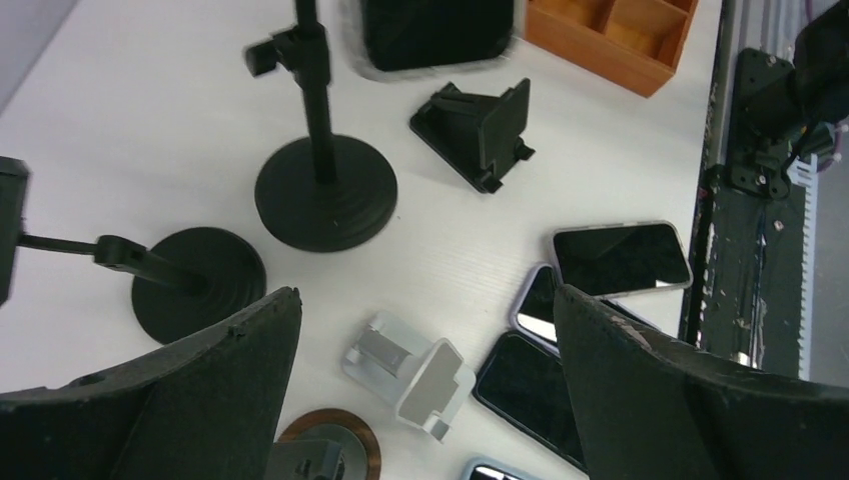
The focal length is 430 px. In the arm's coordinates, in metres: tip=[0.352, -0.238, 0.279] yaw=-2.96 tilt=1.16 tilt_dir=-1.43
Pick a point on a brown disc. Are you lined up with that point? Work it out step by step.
Brown disc: pixel (331, 415)
Spot straight below the gripper: (402, 338)
Error right in the image ≈ -0.061 m
Error up in the image ≈ -0.066 m
Image right, in the arm's axes = (cos(yaw), sin(yaw)) = (cos(-2.96), sin(-2.96)) = (-0.984, -0.181)
Image up, in the arm's axes = (-sin(yaw), cos(yaw)) = (0.181, -0.984)
Move = error right * image right + error up * image up = -0.061 * (-0.984, -0.181) + (-0.066) * (0.181, -0.984) = (0.048, 0.076) m
Goal = tip + move = (0.352, -0.238) + (0.048, 0.076) = (0.400, -0.162) m
Length of the move = sqrt(0.048^2 + 0.076^2) = 0.090 m
Lined up (within 0.02 m)? 0.090 >= 0.02, so no
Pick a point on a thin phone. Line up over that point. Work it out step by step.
Thin phone: pixel (532, 314)
Spot straight below the gripper: (402, 338)
Error right in the image ≈ 0.125 m
Error up in the image ≈ 0.023 m
Image right, in the arm's axes = (cos(yaw), sin(yaw)) = (cos(-2.96), sin(-2.96)) = (-0.984, -0.181)
Image up, in the arm's axes = (-sin(yaw), cos(yaw)) = (0.181, -0.984)
Move = error right * image right + error up * image up = 0.125 * (-0.984, -0.181) + 0.023 * (0.181, -0.984) = (-0.119, -0.045) m
Goal = tip + move = (0.352, -0.238) + (-0.119, -0.045) = (0.233, -0.283) m
Length of the move = sqrt((-0.119)^2 + (-0.045)^2) = 0.127 m
Lined up before the move (within 0.02 m)? 0.127 >= 0.02, so no
